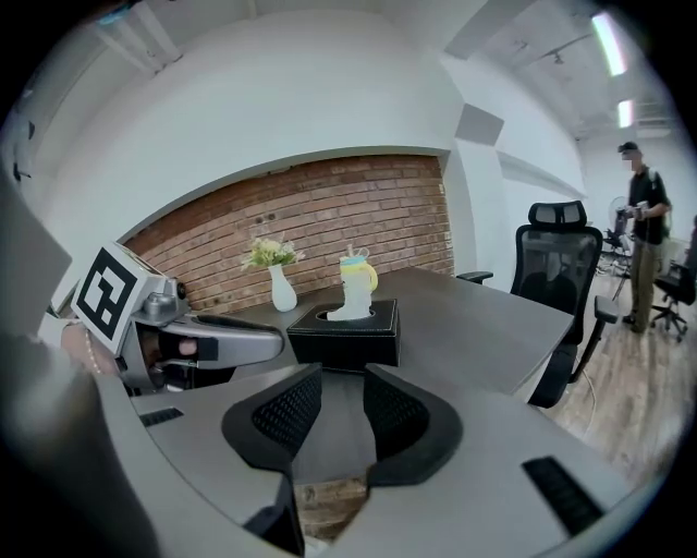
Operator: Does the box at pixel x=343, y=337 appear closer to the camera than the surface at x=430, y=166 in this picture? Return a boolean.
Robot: True
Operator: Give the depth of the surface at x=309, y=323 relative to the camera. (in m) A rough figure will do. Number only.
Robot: 0.32
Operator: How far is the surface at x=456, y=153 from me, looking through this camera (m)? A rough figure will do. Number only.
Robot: 0.69
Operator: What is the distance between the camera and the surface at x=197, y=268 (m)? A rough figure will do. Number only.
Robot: 0.75
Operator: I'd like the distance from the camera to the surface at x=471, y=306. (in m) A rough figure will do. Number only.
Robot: 0.40
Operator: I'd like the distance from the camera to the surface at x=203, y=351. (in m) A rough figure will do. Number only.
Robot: 0.10
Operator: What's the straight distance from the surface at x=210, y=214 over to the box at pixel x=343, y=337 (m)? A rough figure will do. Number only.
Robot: 0.98
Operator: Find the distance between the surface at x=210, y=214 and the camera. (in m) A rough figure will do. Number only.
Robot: 0.71
